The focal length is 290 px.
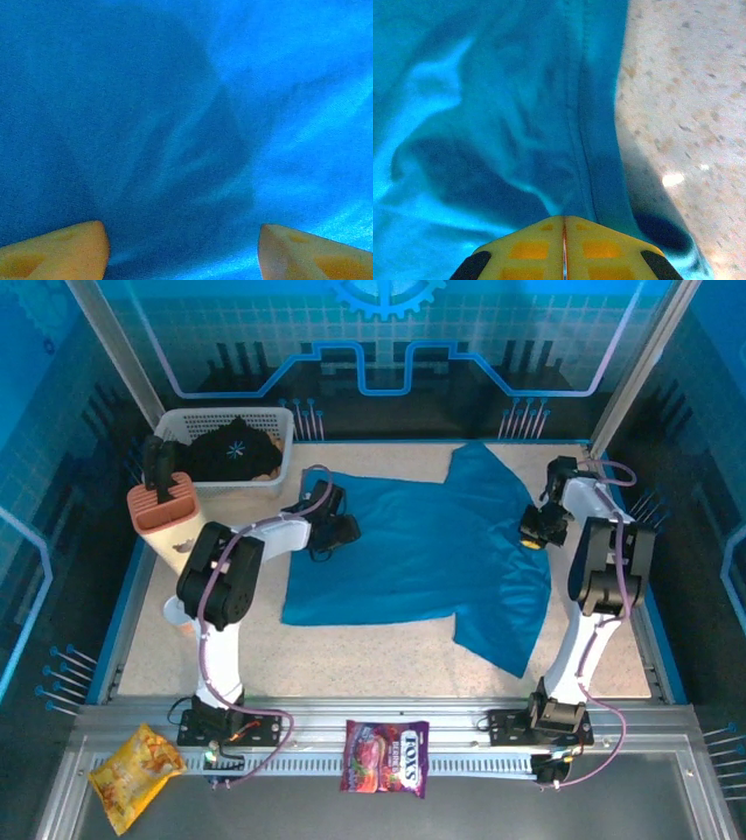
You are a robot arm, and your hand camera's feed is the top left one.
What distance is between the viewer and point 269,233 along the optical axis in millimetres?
86

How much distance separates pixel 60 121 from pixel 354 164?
0.119 metres

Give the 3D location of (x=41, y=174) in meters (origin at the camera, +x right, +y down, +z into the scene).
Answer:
(-0.042, 0.010, 0.081)

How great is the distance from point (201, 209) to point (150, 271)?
27mm

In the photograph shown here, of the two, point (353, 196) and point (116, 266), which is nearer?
point (116, 266)

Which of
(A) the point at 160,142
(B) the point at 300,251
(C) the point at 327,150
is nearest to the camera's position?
(B) the point at 300,251

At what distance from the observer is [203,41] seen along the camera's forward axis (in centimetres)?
9.5

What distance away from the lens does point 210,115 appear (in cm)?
9.9

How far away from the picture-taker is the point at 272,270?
83mm

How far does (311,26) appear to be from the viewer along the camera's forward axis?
0.112 m

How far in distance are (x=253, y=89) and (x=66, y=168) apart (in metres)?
0.069

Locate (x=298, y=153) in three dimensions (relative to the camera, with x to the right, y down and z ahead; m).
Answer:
(0.044, 0.005, 0.114)

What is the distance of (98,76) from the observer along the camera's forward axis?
0.085m

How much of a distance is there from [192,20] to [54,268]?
81 millimetres

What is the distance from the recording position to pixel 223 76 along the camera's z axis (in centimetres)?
9.9

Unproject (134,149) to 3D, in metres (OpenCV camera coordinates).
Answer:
(-0.017, 0.003, 0.090)

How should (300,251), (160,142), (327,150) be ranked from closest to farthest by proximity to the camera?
(300,251)
(160,142)
(327,150)

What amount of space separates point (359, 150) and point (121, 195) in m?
0.103

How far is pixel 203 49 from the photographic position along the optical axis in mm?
96

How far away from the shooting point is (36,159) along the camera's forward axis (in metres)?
0.080

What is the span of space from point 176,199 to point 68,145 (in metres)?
0.039

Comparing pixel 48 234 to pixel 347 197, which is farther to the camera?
pixel 347 197
